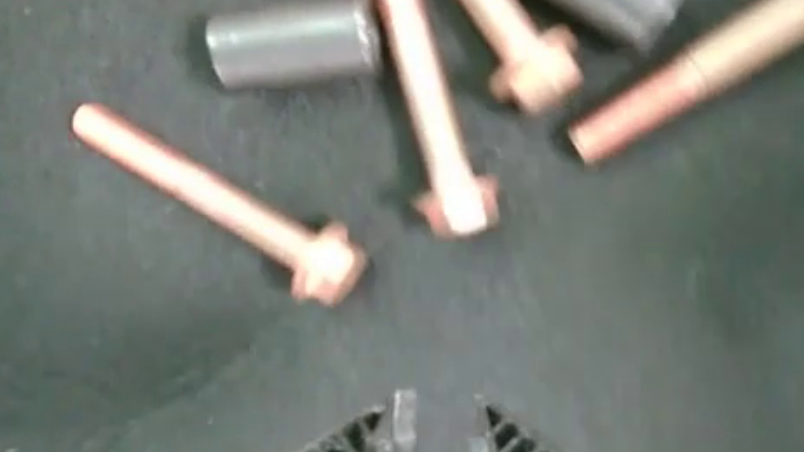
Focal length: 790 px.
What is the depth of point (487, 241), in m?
0.184
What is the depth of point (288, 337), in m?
0.194
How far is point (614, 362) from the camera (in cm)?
18.6
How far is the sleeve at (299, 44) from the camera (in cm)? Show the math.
Actual size ≈ 3.6 cm
Opposite edges: (210, 59), (377, 31)
Apparent size = √((377 - 210)² + (59 - 31)²) = 169 px
Depth = focal length × actual size / apparent size = 790 × 3.6 / 169 = 16.8 cm
